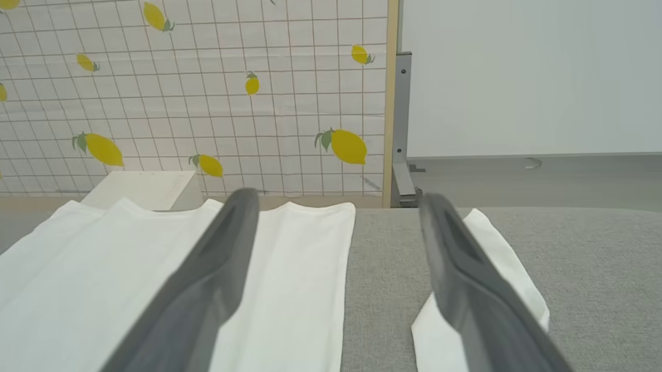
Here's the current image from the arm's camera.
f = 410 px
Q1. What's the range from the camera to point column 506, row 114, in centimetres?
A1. ~106.1cm.

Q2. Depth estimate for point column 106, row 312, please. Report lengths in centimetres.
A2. ~33.2cm.

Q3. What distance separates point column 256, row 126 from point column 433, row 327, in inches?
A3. ~27.9in.

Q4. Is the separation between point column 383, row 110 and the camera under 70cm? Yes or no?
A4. No.

